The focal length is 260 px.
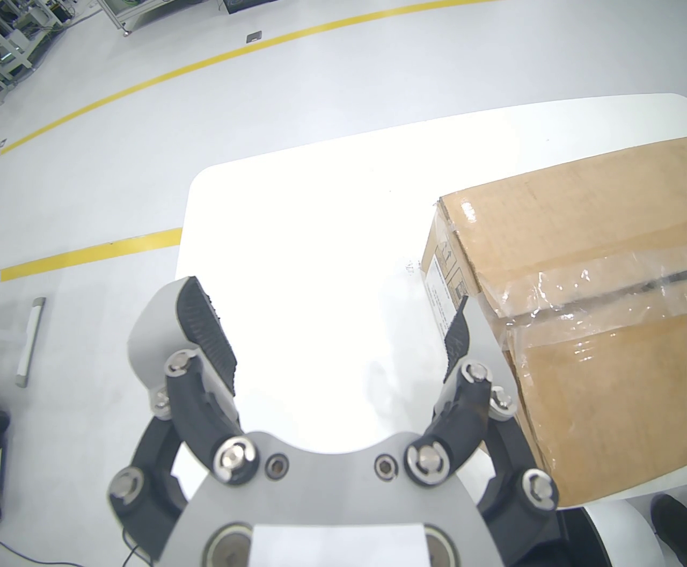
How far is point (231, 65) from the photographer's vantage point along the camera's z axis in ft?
5.747

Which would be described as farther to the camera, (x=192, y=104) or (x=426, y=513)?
(x=192, y=104)

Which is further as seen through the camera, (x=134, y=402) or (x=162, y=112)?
(x=162, y=112)

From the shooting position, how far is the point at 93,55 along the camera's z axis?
2.310 m

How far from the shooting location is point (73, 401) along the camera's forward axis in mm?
1105

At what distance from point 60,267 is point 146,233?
61.2 centimetres

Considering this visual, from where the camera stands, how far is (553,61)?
51.81 inches

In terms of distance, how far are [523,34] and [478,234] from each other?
2237 millimetres

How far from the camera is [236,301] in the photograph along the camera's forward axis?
42.2 centimetres

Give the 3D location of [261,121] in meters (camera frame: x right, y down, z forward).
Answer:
(-0.433, -0.991, 1.495)

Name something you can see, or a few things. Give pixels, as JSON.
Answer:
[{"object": "small printed label", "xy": [440, 290]}]

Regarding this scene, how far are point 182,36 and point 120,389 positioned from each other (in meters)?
2.823

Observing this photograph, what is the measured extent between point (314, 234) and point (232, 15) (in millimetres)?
2859

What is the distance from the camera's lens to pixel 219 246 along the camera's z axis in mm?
464

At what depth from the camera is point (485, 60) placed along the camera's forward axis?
1.389 meters

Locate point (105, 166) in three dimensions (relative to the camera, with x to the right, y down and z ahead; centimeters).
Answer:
(-154.1, -81.9, 162.4)

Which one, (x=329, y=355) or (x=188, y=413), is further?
(x=329, y=355)

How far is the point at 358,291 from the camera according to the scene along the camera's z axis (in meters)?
0.389
